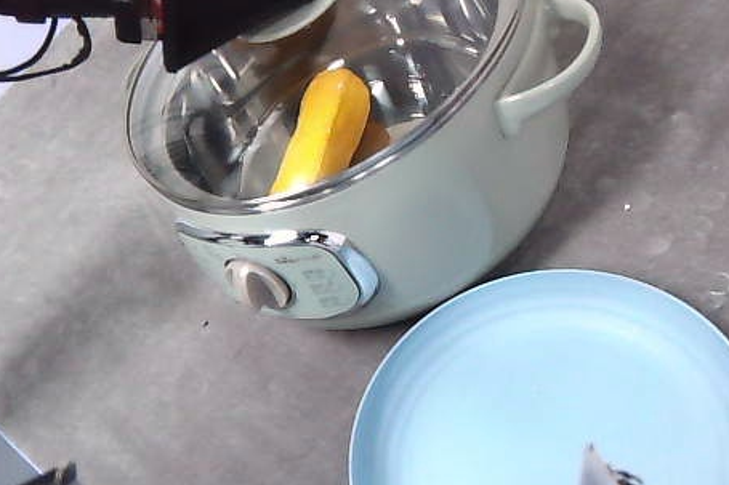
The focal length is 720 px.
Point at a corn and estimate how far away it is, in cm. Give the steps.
Location: (322, 127)
Opposite edges: (295, 126), (358, 149)
Span in the image = sqrt((358 - 295)^2 + (149 - 126)^2) = 67 px
Actual span ≈ 4.2 cm
Depth = focal length * actual span / span in the image = 720 * 4.2 / 67 = 45.1 cm
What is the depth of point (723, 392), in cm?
34.4
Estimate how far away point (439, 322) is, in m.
0.411
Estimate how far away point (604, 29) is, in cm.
50.2
